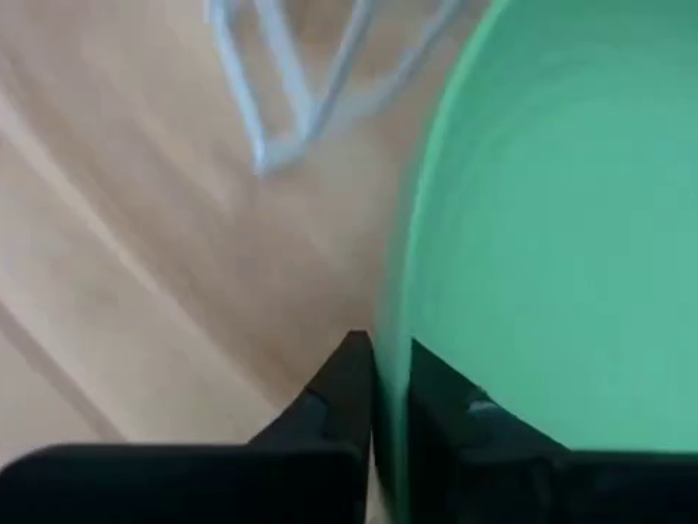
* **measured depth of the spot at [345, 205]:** 195 millimeters
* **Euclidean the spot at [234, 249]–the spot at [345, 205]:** 49 millimeters
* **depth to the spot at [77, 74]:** 197 millimeters
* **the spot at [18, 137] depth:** 192 millimeters
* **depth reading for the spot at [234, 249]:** 190 millimeters
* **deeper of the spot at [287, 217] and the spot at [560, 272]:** the spot at [287, 217]
